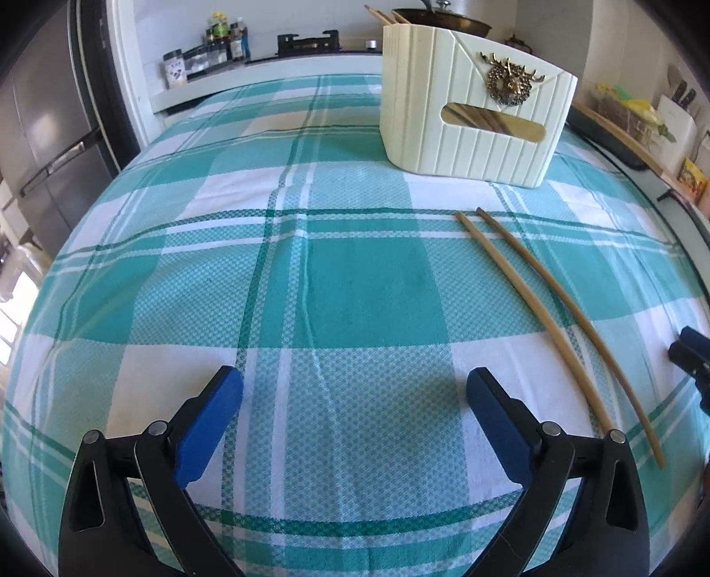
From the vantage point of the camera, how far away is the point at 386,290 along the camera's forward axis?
138 mm

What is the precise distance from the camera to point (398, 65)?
0.477ft

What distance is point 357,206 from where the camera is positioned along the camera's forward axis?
0.178m

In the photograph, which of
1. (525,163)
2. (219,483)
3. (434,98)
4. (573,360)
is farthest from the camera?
(525,163)

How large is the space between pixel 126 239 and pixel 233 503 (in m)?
0.211

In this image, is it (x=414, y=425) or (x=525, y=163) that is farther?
(x=525, y=163)

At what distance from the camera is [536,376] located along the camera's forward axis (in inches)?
4.24

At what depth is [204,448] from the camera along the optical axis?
0.070m

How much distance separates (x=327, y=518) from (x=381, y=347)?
0.077m

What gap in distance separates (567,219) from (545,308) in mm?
129

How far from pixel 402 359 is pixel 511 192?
0.181 meters

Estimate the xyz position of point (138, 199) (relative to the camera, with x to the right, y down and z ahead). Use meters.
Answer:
(-0.216, -0.096, 0.202)

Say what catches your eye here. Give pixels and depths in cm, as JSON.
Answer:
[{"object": "checked tablecloth", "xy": [311, 284], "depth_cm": 14.0}, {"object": "metal deer emblem", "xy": [510, 82], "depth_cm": 12.5}, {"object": "cream utensil box", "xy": [471, 116], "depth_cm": 15.9}]

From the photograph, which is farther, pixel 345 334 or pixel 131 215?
pixel 131 215

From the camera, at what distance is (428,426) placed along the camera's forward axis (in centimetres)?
9.9

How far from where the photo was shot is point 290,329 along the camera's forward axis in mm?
124

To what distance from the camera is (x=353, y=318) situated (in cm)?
12.9

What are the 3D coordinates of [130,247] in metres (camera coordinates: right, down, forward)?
(-0.174, -0.036, 0.161)
